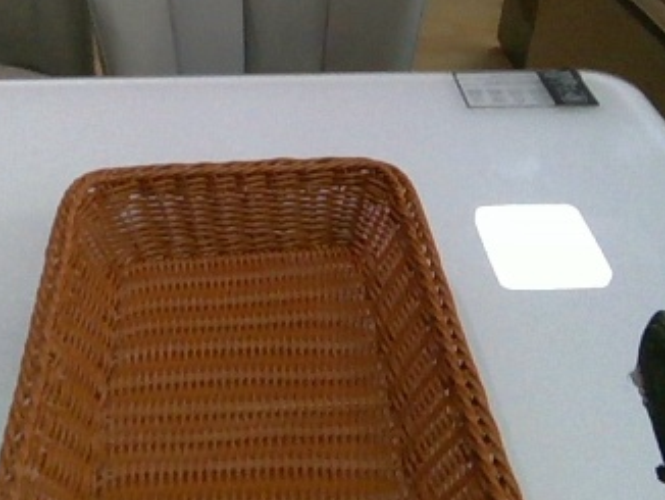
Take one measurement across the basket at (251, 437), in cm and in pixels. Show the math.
Physical size ≈ 23.8 cm
Opposite edges: (15, 394), (484, 394)
Size in the image = 484 − 15 = 469 px
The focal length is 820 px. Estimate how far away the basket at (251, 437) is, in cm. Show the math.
Depth = focal length × physical size ÷ size in the image = 820 × 23.8 ÷ 469 = 41.6 cm
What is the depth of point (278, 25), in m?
1.118
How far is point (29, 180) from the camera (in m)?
0.689
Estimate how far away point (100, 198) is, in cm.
56.8
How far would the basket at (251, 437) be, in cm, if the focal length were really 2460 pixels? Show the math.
Depth = focal length × physical size ÷ size in the image = 2460 × 23.8 ÷ 469 = 124.8 cm
